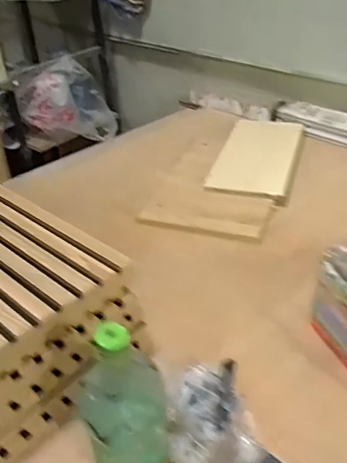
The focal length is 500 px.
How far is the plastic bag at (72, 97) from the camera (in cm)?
151.3
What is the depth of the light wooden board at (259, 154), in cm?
111.4
